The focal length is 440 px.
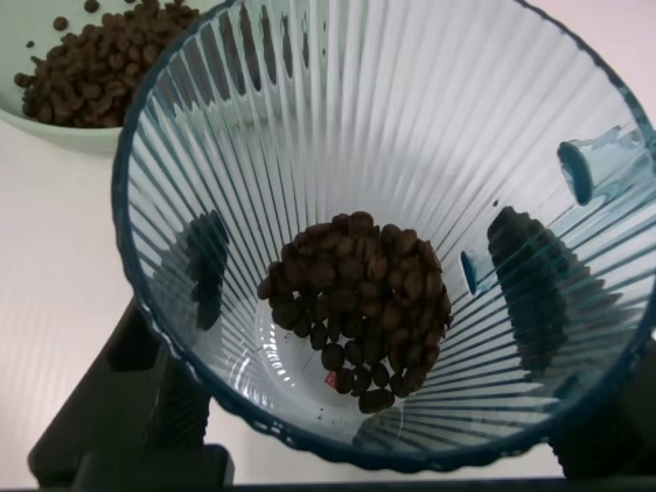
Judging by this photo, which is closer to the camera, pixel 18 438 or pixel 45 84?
pixel 18 438

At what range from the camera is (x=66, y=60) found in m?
0.22

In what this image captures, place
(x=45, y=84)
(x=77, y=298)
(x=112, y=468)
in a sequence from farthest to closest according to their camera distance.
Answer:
(x=45, y=84) → (x=77, y=298) → (x=112, y=468)

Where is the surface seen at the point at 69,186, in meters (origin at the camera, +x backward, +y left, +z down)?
(-0.218, 0.130, -0.030)

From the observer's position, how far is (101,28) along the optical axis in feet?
0.80

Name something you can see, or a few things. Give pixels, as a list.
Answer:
- cup (440, 151)

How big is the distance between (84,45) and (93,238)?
9.9 cm

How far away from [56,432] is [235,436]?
0.11 meters

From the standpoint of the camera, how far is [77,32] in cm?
25.8

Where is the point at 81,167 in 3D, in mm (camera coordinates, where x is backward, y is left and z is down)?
(-223, 127, -40)

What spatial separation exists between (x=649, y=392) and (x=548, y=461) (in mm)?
110

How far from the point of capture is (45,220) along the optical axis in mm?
210

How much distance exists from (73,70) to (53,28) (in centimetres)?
7.5

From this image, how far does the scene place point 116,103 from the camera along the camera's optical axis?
8.05 inches

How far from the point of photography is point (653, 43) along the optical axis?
0.26m

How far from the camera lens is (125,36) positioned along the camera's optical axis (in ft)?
0.73

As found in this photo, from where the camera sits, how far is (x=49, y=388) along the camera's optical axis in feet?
0.58

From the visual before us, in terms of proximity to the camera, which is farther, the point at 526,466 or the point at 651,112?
the point at 651,112
